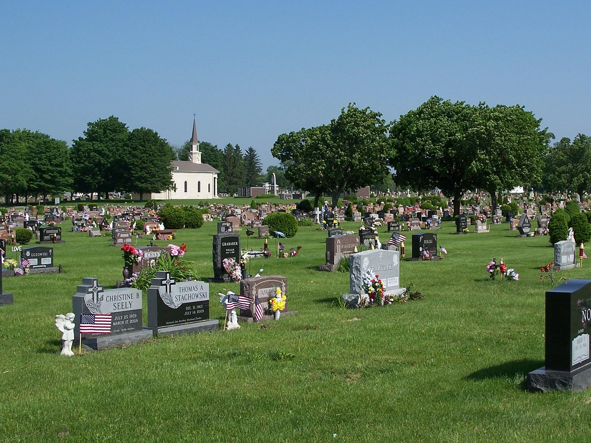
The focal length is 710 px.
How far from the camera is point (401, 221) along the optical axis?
162 ft

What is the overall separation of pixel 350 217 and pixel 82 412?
1944 inches

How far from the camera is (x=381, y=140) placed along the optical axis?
6715 centimetres

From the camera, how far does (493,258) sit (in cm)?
2676

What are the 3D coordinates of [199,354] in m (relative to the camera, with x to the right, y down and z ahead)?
(-1.52, 2.13, 11.74)

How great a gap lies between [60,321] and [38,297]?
7.50m

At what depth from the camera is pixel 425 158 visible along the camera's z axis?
58.8 m

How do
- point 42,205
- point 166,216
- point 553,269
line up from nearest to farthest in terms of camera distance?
point 553,269 < point 166,216 < point 42,205

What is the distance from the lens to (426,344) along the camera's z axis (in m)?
11.7

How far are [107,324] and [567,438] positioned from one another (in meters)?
8.39

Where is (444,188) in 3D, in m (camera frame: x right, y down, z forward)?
(12.44, -2.78, 58.63)

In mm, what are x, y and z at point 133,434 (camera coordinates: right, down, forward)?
(-1668, 2210, 7662)

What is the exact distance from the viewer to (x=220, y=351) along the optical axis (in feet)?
38.9

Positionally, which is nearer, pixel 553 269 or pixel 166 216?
pixel 553 269

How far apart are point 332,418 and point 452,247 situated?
26.2 metres

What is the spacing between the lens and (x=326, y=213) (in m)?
53.3

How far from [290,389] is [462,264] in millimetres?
16708

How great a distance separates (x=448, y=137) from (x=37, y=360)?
48.6m

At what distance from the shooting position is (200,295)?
14.0 meters

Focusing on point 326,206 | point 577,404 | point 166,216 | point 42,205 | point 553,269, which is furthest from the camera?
point 42,205

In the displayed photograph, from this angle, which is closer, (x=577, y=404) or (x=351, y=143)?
(x=577, y=404)

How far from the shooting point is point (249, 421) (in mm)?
7957
